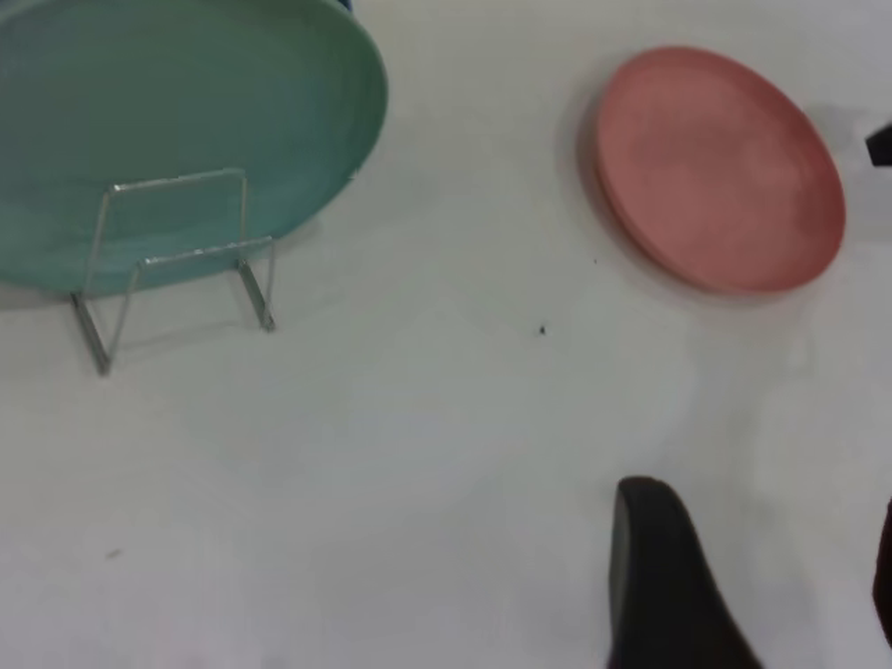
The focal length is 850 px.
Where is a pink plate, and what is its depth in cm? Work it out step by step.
Position in the image: (719, 177)
Edges: (616, 73), (818, 275)
Apparent span = √((818 - 616)² + (275 - 73)²) = 286 px
Physical span ≈ 15.5 cm
Depth = focal length × physical span / apparent span = 850 × 15.5 / 286 = 46.1 cm
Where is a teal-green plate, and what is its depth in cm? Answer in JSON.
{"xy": [126, 91], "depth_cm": 26.7}
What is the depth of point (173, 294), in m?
0.362
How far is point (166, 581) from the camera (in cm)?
31.7
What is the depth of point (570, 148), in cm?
46.3
